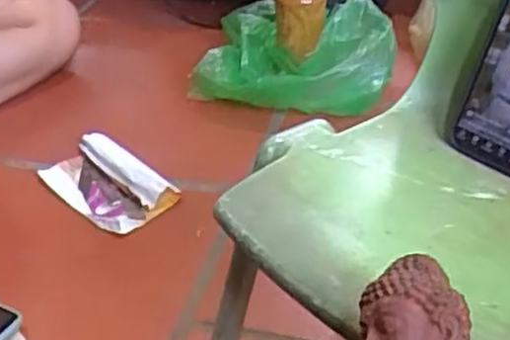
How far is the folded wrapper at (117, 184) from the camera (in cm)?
98.3
